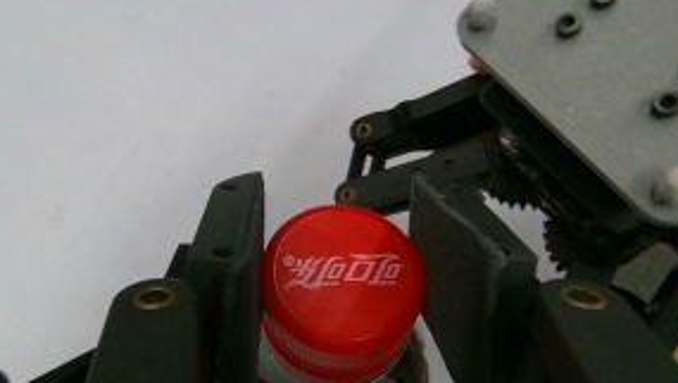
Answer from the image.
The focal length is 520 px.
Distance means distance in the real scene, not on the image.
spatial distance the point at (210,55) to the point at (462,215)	11.9 in
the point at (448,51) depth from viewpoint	15.5 in
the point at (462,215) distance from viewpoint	3.6 in
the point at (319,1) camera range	15.7 in
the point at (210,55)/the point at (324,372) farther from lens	the point at (210,55)
